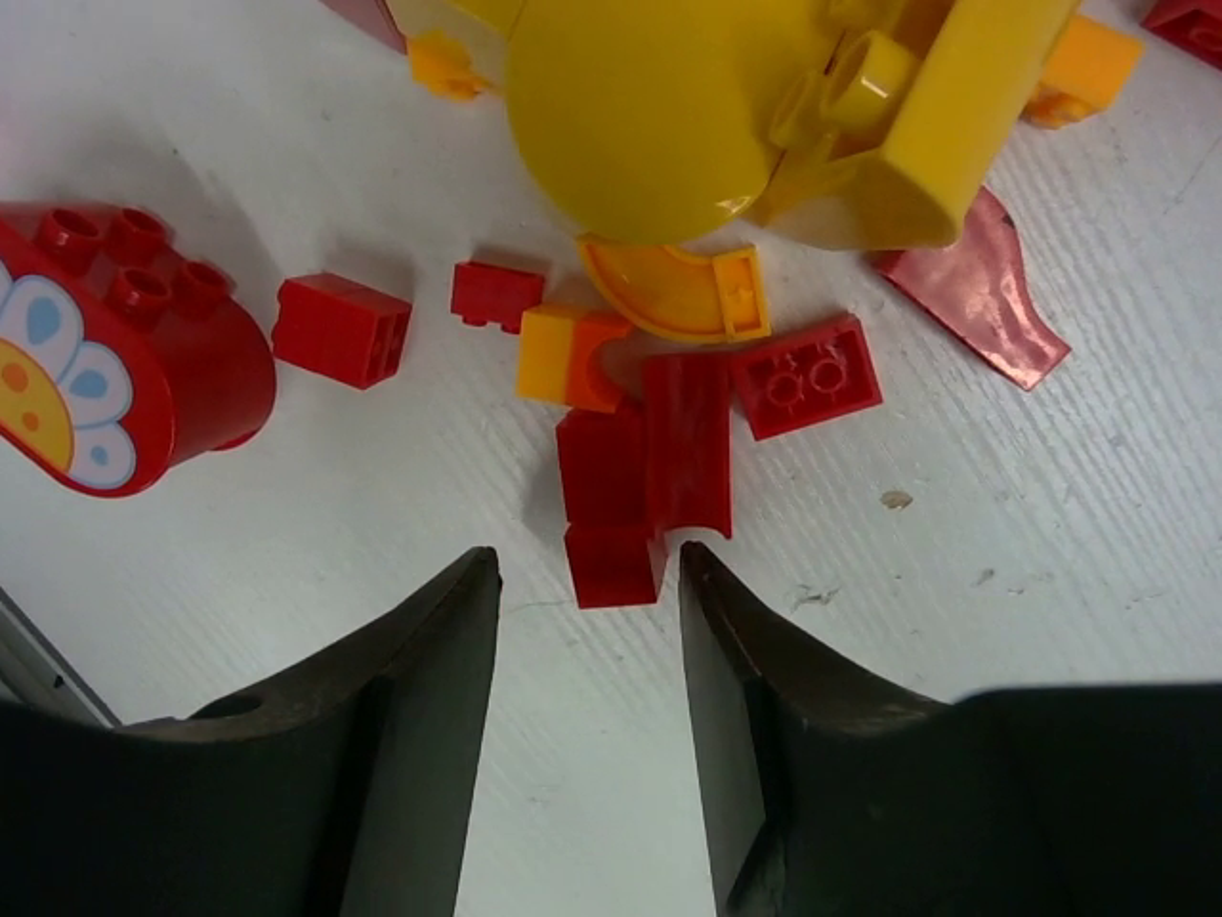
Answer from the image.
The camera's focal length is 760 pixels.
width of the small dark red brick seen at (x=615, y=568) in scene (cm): 2
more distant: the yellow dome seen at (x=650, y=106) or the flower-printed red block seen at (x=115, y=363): flower-printed red block
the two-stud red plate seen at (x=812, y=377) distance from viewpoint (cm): 14
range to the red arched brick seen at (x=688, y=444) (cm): 14
